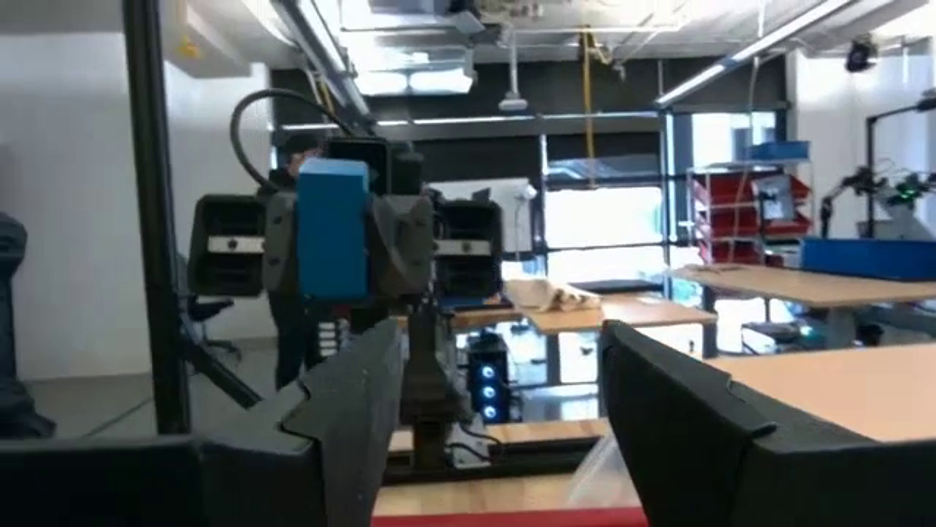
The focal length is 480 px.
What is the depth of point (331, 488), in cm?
6.4
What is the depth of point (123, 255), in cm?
379.3
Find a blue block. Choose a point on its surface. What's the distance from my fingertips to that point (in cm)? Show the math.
Where the fingertips would meet: pixel (511, 340), depth: about 10.9 cm
Blue block: pixel (332, 177), depth: about 21.2 cm
Forward = object depth - fingertip depth = 21.2 - 10.9 = 10.3 cm
Right of the fingertips: about -6.9 cm
Down from the fingertips: about -5.4 cm
Distance = sqrt(forward^2 + right^2 + down^2) = sqrt(10.3^2 + (-6.9)^2 + (-5.4)^2) = 13.5 cm
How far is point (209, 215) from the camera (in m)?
0.285
